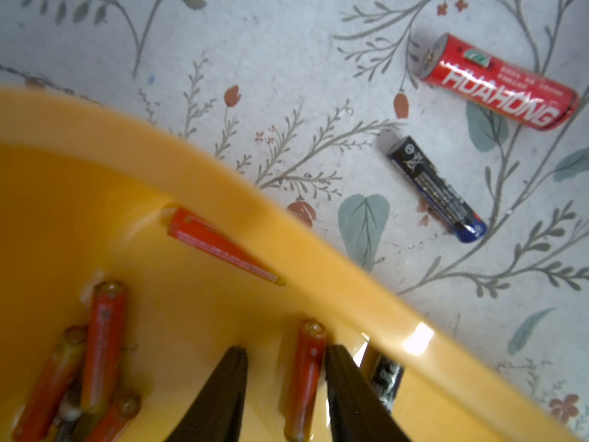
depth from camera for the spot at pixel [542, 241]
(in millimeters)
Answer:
97 mm
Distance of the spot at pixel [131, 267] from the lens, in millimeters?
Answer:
91 mm
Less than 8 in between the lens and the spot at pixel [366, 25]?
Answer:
Yep
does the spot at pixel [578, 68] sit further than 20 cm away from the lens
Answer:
Nope
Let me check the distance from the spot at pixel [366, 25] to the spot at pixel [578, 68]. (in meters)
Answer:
0.077 m
